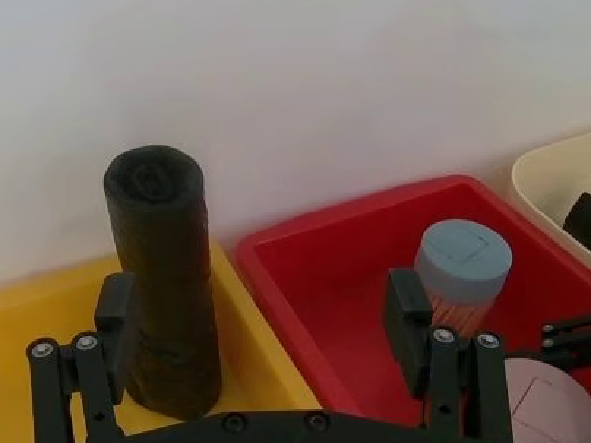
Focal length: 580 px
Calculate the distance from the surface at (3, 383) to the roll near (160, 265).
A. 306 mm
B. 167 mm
B
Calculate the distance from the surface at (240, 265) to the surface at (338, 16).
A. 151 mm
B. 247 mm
A
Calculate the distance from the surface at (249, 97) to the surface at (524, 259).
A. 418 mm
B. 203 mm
B
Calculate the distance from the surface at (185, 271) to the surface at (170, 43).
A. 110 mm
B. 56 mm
A
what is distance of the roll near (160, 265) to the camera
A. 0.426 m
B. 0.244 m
B
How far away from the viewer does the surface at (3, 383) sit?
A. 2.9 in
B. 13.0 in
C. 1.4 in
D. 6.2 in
B
